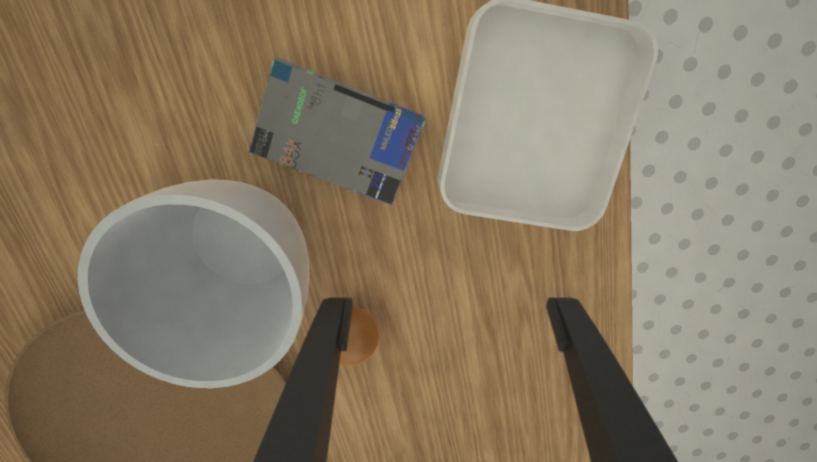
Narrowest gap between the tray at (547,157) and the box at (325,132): 13 millimeters
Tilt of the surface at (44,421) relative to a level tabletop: 23°
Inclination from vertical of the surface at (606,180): 1°
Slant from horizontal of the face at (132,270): 81°
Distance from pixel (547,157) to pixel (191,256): 206 millimeters
